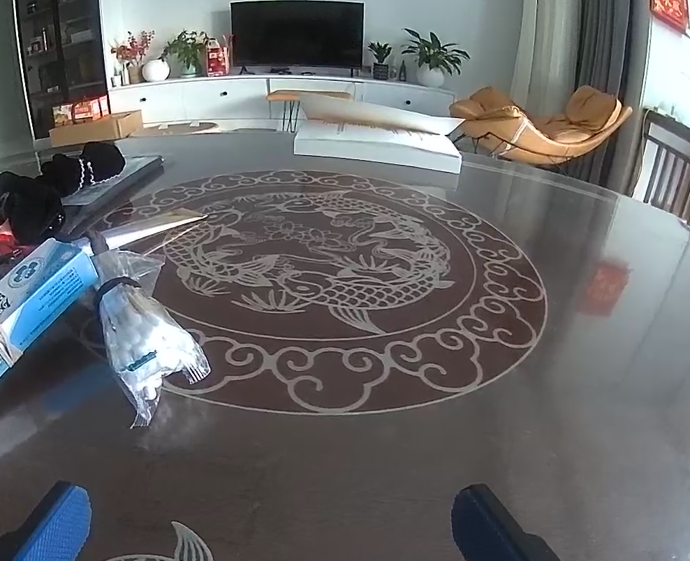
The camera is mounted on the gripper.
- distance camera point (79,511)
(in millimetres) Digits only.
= 84
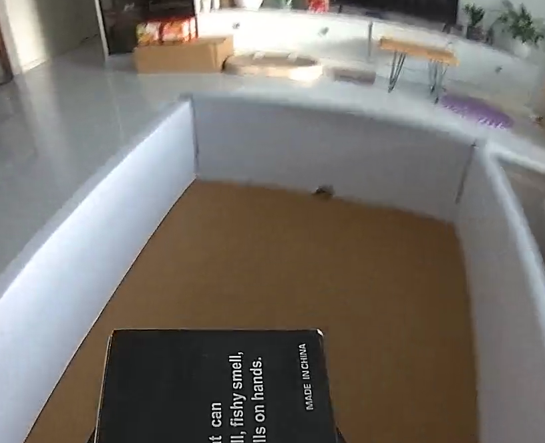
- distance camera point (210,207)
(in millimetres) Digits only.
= 428
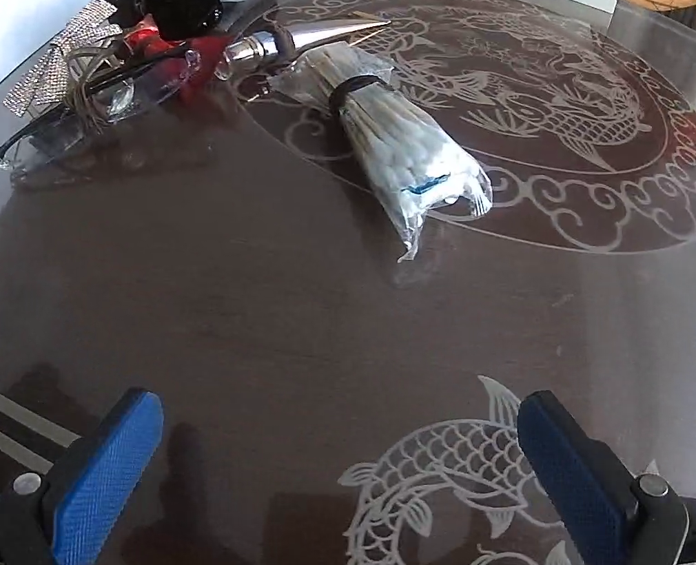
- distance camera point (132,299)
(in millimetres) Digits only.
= 146
